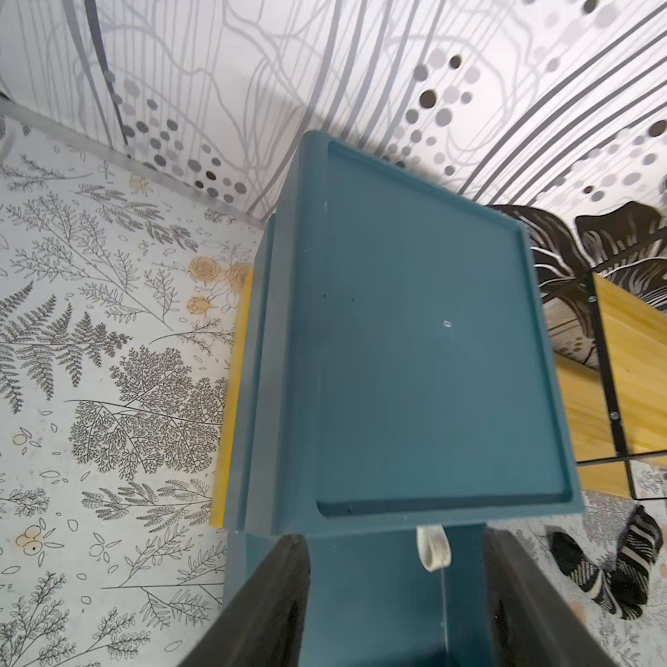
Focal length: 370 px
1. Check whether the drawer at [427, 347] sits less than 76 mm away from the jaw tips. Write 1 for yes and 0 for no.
0
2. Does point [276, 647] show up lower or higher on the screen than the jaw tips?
lower
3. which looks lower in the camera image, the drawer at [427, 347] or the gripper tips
the gripper tips
